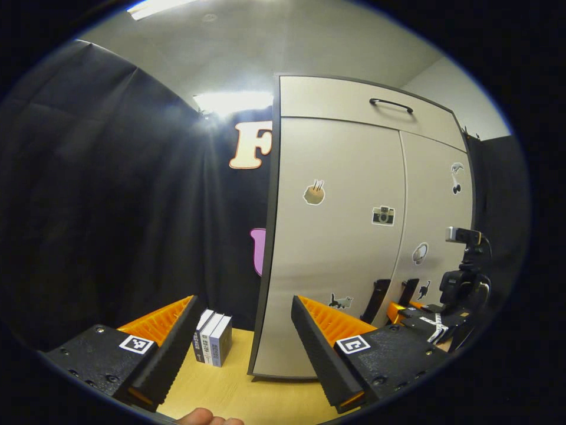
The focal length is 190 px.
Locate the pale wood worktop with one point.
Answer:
(235, 389)

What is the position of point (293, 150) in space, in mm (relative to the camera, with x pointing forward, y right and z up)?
(323, 22, 125)

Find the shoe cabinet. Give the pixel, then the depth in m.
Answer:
(341, 248), 0.318 m

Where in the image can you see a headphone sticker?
(420, 252)

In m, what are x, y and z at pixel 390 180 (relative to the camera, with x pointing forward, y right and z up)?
(0.304, 0.200, 0.066)

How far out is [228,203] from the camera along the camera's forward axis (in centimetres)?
86.4

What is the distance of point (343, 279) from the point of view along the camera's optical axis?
0.319 meters

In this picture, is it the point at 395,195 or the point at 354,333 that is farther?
the point at 395,195

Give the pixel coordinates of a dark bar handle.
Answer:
(391, 104)

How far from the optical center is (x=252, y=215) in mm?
852

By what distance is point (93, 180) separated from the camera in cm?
34.7

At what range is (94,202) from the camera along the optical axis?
0.359 metres

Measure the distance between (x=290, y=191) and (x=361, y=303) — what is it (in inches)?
11.27

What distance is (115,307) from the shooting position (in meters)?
0.398

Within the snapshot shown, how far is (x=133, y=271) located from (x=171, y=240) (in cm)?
25.1

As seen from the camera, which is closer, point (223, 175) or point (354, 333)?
point (354, 333)

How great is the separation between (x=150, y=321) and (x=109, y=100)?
76.5 cm

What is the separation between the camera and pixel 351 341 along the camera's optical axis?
0.068 metres

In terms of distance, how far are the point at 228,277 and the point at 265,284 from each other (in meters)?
0.624

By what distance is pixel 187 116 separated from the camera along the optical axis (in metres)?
0.762

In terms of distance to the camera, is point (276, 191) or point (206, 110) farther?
point (206, 110)
